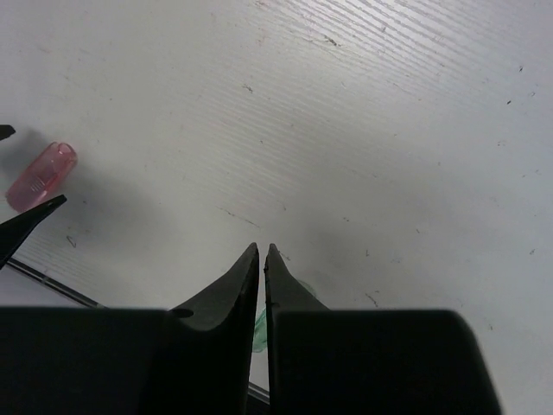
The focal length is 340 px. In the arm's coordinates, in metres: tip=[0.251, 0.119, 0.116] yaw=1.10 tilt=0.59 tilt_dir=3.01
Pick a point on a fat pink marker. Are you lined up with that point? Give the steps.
Fat pink marker: at (47, 172)
Spot straight below the gripper: (300, 189)
Gap right in the image ≈ -0.209 m
Gap up in the image ≈ 0.005 m
Image right, in the arm's axes = (cos(yaw), sin(yaw)) = (cos(1.10), sin(1.10)) = (0.454, 0.891)
Image up, in the arm's axes = (-sin(yaw), cos(yaw)) = (-0.891, 0.454)
Move = gap right * image right + gap up * image up = -0.209 * (0.454, 0.891) + 0.005 * (-0.891, 0.454) = (-0.099, -0.184) m
New position = tip + move = (0.251, 0.119) + (-0.099, -0.184) = (0.152, -0.065) m
Distance to move = sqrt((-0.099)^2 + (-0.184)^2) = 0.209 m
Lined up (within 0.02 m)? 0.209 >= 0.02, so no
